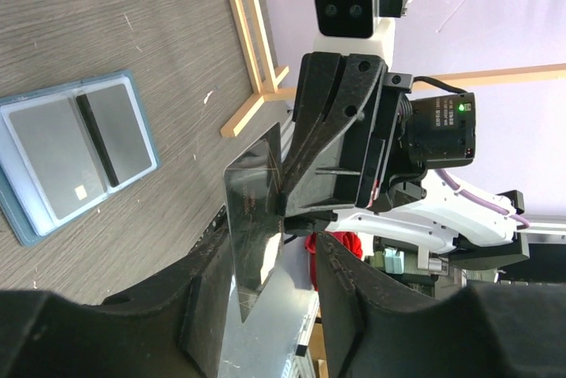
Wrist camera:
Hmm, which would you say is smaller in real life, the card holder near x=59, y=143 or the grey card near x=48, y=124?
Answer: The grey card
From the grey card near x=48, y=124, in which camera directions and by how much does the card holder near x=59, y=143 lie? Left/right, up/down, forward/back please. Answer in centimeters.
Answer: 0.3 centimetres to the right, 1.4 centimetres down, 0.8 centimetres forward
